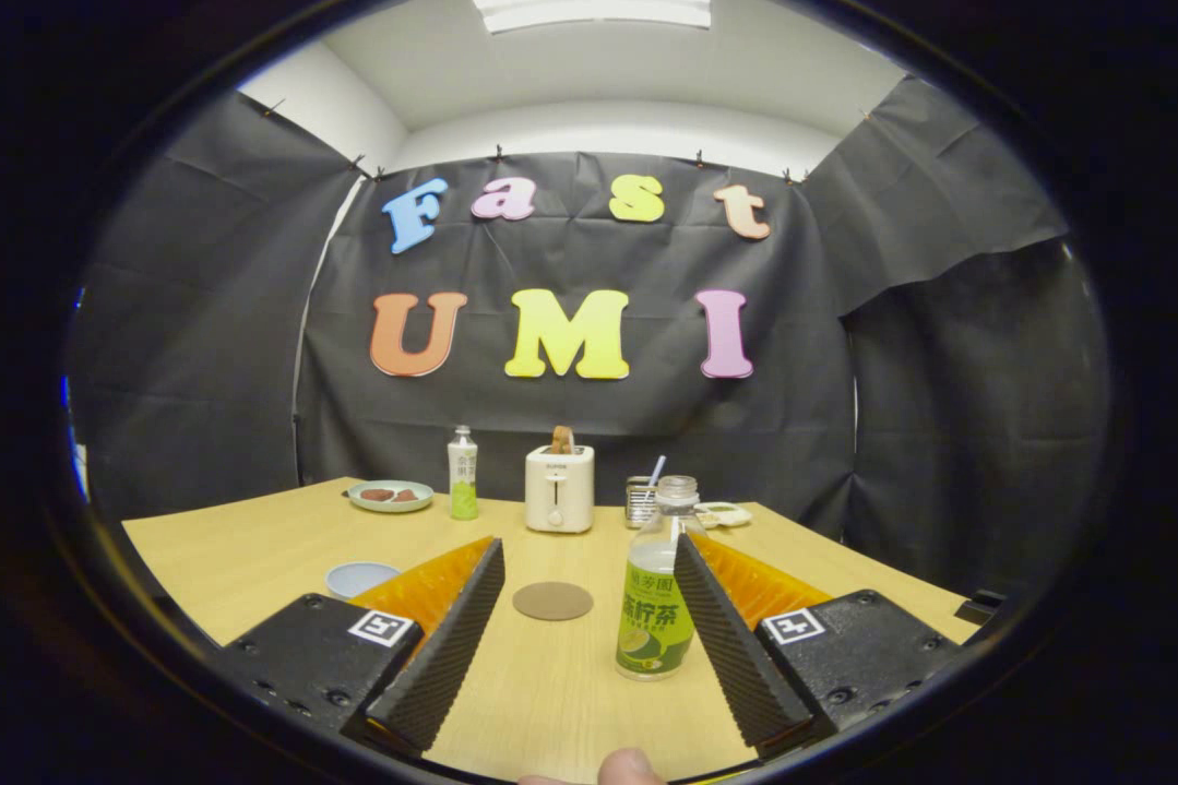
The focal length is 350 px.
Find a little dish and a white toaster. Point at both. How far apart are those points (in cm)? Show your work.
Little dish: at (724, 513), depth ≈ 61.5 cm
White toaster: at (558, 488), depth ≈ 58.6 cm
Difference across the image ≈ 32.3 cm
Depth difference = 61.5 - 58.6 = 2.9 cm
Total distance = √(difference across the image² + depth difference²) = √(32.3² + 2.9²) = 32.4 cm
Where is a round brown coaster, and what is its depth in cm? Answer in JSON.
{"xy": [554, 601], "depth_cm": 32.5}
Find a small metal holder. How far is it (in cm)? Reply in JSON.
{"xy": [640, 501], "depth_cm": 62.4}
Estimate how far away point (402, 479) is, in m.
0.892
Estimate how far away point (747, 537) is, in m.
0.533
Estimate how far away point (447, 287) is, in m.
0.965
